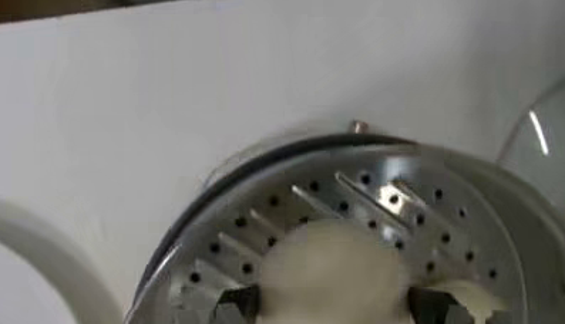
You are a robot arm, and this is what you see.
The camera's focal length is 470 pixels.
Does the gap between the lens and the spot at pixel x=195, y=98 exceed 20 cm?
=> Yes.
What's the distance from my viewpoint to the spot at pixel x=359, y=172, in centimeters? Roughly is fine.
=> About 31 cm.
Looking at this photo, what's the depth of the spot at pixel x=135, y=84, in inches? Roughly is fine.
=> About 17 in.
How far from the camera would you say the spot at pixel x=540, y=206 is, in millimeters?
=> About 255 mm.
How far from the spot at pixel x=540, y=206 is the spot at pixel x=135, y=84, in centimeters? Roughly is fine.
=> About 33 cm.
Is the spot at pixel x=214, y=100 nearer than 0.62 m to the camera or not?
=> Yes.
